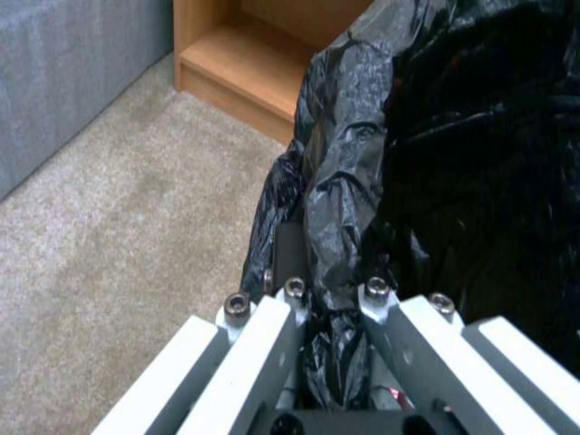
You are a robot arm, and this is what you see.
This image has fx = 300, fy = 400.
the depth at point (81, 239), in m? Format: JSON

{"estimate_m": 0.423}

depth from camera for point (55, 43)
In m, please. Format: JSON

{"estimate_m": 0.426}

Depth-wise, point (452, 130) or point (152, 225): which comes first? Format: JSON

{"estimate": "point (452, 130)"}

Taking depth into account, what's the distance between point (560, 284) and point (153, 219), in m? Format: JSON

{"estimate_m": 0.486}

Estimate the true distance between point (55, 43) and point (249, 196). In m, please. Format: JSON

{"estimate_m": 0.335}

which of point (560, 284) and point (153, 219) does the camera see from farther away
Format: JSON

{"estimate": "point (153, 219)"}

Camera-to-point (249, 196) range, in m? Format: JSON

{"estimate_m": 0.552}

